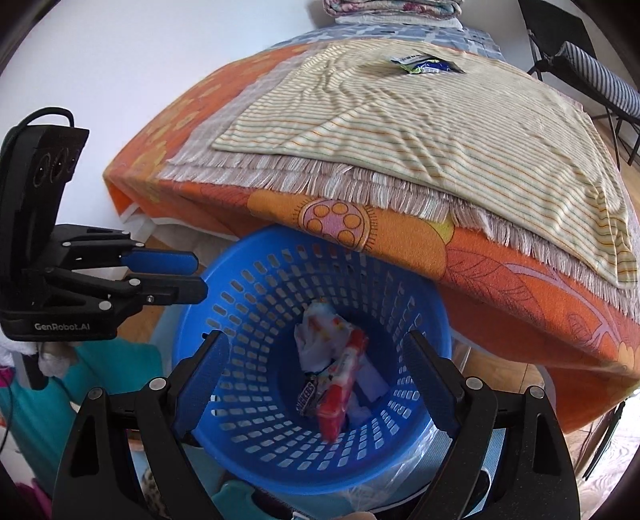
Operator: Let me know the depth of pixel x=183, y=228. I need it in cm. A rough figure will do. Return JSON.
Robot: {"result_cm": 70}
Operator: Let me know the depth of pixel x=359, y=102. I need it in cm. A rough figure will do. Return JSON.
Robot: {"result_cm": 22}
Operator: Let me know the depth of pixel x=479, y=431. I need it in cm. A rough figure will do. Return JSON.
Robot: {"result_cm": 4}
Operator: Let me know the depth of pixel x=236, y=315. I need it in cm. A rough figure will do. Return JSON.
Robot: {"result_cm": 29}
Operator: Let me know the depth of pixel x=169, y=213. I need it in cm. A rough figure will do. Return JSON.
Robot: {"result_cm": 46}
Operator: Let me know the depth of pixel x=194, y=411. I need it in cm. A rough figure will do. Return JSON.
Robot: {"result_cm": 7}
